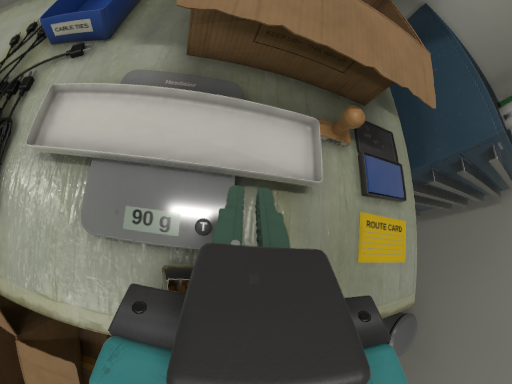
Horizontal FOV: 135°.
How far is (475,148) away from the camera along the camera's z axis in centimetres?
29.4

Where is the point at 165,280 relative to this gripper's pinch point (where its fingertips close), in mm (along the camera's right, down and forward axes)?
(-75, 75, 2)

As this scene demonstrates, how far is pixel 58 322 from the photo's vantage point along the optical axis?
0.272 m

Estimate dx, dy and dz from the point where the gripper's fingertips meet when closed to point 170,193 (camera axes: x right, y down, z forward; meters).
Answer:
(-0.085, -0.002, 0.047)

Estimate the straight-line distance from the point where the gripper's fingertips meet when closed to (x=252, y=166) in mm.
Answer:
86

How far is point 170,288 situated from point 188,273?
0.089 ft

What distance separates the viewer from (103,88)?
0.202 metres

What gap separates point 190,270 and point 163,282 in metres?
0.029

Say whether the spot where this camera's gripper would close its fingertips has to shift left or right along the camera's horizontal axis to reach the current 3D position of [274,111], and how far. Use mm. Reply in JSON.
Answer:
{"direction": "right", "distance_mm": 28}

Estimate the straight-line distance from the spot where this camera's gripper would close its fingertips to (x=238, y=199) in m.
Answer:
0.027

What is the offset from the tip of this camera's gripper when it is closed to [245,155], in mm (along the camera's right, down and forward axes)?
(-7, -46, 80)

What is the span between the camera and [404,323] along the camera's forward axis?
0.739 m

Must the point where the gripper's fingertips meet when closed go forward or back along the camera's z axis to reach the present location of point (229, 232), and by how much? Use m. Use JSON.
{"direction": "back", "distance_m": 0.062}

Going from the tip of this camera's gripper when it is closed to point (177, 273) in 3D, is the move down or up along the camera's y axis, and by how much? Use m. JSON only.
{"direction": "down", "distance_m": 0.069}

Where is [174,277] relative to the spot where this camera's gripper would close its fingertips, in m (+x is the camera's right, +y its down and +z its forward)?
(-0.065, 0.070, 0.000)

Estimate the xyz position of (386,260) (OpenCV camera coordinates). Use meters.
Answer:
(0.214, 0.112, 0.301)

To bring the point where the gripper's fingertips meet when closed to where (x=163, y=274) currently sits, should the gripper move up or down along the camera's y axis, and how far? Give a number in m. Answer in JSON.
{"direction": "down", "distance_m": 0.074}

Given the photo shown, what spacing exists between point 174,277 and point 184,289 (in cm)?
3.2

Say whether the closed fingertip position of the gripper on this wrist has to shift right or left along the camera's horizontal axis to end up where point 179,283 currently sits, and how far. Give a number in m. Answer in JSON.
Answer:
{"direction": "left", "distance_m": 0.069}

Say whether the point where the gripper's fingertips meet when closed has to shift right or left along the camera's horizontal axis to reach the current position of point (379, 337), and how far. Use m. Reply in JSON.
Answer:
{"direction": "right", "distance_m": 0.041}
